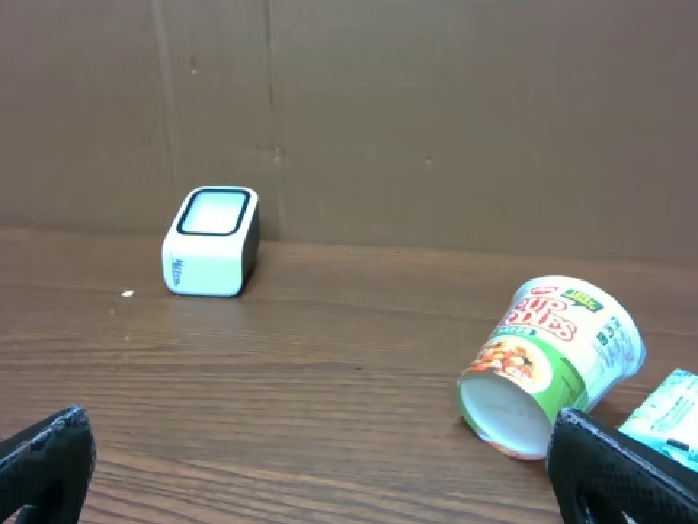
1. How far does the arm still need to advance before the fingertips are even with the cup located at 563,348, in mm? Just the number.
178
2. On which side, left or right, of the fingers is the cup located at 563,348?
right
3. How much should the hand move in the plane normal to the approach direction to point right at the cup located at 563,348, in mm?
155 to the right, then 104 down
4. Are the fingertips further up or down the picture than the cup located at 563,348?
down
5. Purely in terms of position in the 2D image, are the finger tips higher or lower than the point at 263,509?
higher
